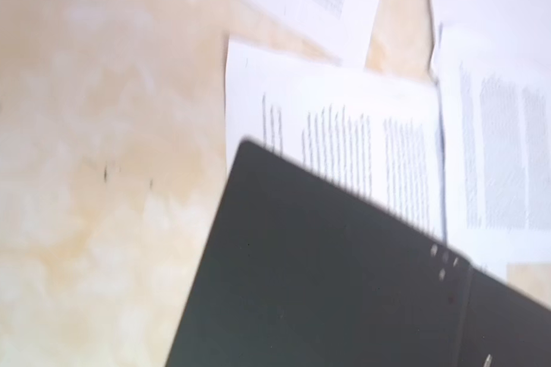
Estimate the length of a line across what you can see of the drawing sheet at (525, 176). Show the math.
Real size ≈ 19.6 cm
Edge pixels: (520, 62), (529, 261)
Size in pixels = sqrt((529 - 520)^2 + (261 - 62)^2) = 199 px
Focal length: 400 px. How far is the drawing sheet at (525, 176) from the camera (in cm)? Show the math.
Depth = focal length * real size / size in pixels = 400 * 19.6 / 199 = 39.4 cm
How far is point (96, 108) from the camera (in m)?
0.23
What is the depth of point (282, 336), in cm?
26.6
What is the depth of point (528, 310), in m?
0.40
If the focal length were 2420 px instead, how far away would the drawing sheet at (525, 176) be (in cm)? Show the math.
Depth = focal length * real size / size in pixels = 2420 * 19.6 / 199 = 238.4 cm
